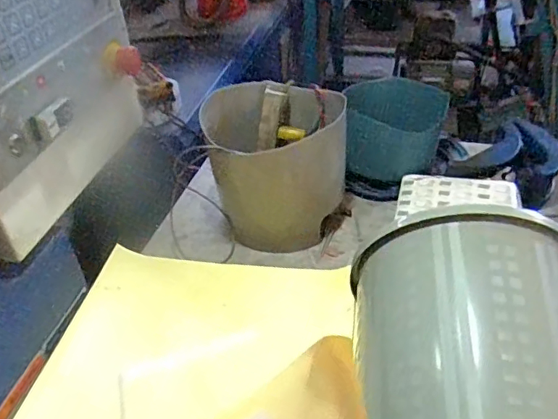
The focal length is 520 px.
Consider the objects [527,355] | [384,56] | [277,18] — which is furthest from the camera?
[384,56]

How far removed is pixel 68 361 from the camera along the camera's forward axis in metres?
0.682

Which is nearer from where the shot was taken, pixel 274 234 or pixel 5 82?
pixel 5 82

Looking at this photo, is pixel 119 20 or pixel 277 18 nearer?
pixel 119 20

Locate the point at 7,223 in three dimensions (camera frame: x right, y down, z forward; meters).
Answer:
(-0.305, 0.016, 0.587)

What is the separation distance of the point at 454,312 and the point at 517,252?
0.082 m

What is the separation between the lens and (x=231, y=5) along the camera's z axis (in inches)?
70.19

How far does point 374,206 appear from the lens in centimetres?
93.1

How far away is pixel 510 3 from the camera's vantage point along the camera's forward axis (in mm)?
1880

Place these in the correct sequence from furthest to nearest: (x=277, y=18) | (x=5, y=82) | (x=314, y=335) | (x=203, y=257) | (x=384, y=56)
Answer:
(x=384, y=56), (x=277, y=18), (x=203, y=257), (x=314, y=335), (x=5, y=82)

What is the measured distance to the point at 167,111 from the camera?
45.55 inches

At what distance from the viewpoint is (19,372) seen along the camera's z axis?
2.068 ft

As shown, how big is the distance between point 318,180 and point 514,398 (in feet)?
1.550

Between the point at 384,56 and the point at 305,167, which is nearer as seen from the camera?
the point at 305,167

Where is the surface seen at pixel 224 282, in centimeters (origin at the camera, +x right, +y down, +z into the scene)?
(-8.4, 11.2, 80.6)

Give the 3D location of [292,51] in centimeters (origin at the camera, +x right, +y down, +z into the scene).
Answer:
(5.1, -60.7, 200.2)

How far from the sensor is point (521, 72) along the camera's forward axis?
184.9 cm

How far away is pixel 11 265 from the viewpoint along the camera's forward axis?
0.605 metres

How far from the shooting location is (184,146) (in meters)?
1.133

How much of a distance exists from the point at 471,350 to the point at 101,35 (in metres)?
0.608

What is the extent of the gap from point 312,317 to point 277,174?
0.215m

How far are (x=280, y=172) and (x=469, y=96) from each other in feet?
4.742

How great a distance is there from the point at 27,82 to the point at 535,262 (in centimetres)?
55.3
